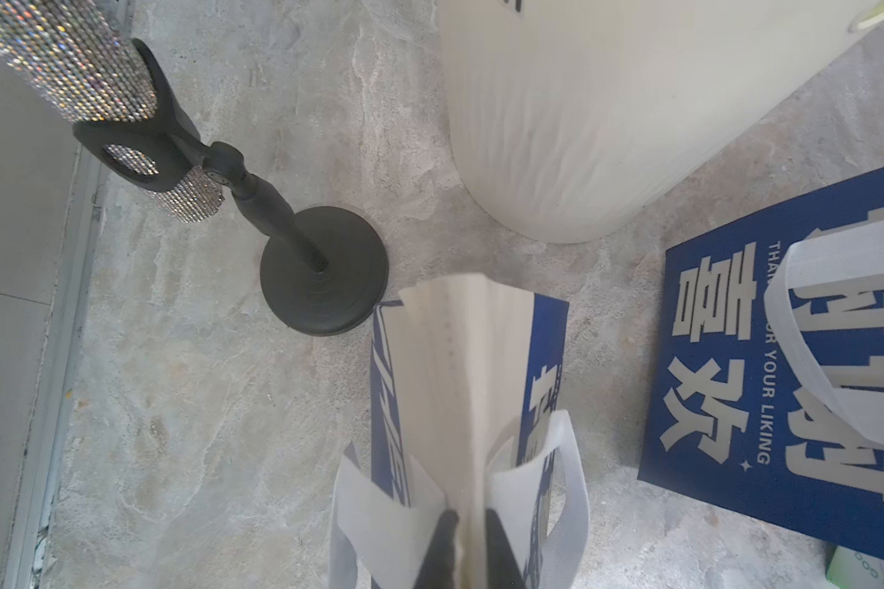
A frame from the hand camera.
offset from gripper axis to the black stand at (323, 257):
left: 12.5 centimetres and down: 4.2 centimetres
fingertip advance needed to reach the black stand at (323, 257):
25.9 centimetres
